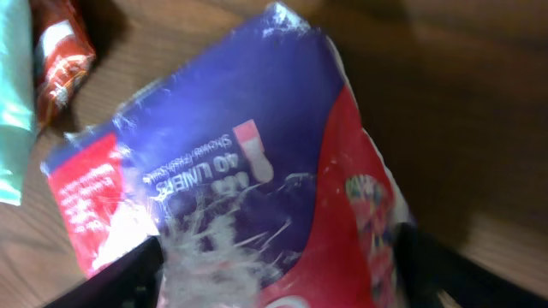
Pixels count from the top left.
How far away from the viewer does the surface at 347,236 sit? About 7.9 cm from the camera.
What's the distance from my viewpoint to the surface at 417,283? 8.2 cm, roughly.
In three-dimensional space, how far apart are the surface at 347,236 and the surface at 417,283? Around 2.7 cm.
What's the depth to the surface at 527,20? Estimated at 8.4 cm.
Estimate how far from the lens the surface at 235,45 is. 8.7 cm.
